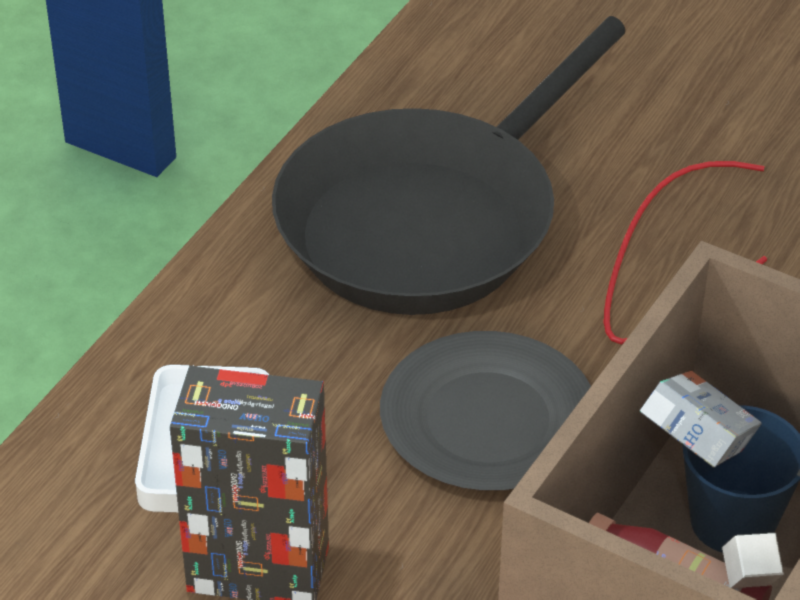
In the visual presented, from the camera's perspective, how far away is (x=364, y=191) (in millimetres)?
1902

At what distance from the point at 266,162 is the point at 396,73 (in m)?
0.173

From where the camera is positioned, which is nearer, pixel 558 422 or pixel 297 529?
pixel 297 529

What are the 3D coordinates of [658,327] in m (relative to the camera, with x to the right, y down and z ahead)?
(0.185, 0.020, 1.548)

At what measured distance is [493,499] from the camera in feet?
5.424

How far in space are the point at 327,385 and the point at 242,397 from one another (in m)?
0.263

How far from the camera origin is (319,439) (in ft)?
4.934

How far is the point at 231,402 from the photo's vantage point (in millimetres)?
1477

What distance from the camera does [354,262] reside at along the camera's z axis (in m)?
1.836

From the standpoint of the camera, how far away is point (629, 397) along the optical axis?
5.086 feet

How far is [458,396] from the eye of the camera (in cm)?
172.5

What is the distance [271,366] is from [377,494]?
0.162 meters

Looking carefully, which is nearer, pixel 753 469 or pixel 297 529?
pixel 297 529

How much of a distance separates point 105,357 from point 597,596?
51.5cm

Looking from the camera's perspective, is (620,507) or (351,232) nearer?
(620,507)

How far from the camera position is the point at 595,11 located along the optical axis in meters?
2.098

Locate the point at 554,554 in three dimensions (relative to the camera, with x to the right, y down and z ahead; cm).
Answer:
(10.3, 16.9, 143.4)
